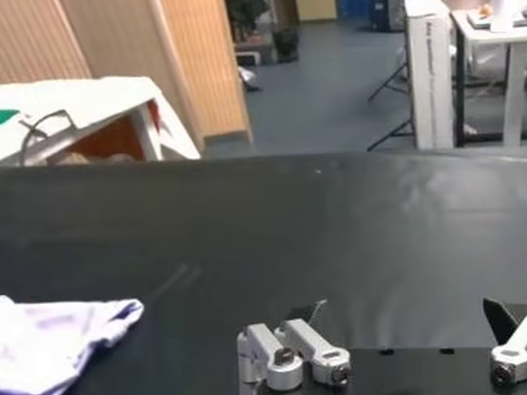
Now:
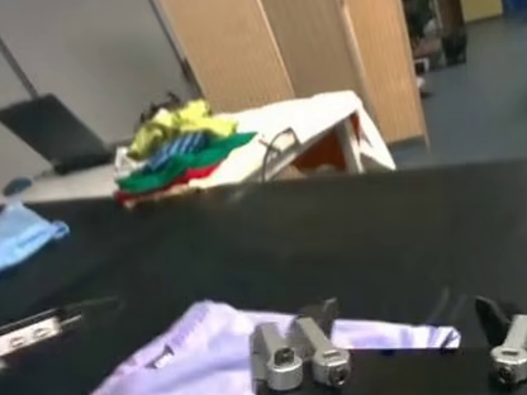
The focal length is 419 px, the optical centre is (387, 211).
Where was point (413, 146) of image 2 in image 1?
[235, 141]
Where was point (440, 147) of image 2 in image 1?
[263, 143]
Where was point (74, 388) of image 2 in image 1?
out of view
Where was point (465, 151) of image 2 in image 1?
[288, 149]
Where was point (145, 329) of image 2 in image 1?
out of view
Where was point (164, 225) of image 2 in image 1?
out of view
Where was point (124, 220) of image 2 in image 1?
out of view
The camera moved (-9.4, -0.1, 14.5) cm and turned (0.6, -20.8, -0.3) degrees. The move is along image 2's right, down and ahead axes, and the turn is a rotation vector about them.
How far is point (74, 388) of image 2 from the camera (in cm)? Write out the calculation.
Match in image 1: out of view, so can't triangulate
Depth ≈ 27.5 cm
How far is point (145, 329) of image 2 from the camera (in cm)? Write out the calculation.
Match in image 1: out of view, so can't triangulate
Depth ≈ 30.5 cm
